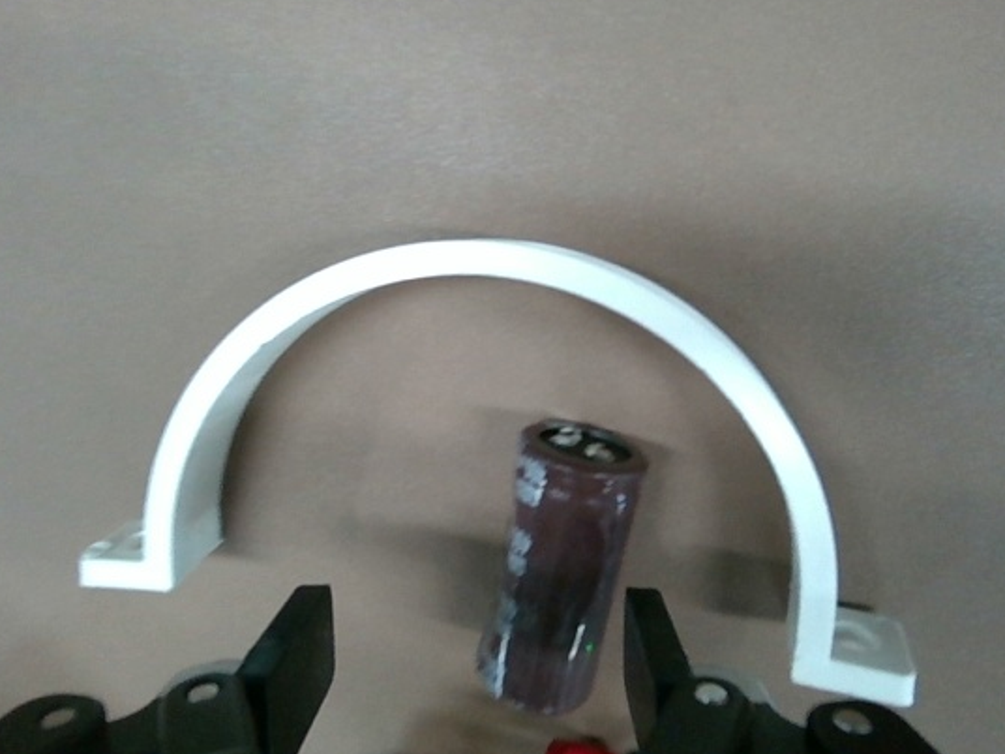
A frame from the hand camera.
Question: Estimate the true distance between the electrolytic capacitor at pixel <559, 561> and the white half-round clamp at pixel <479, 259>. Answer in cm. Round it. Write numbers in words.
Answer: Seven centimetres

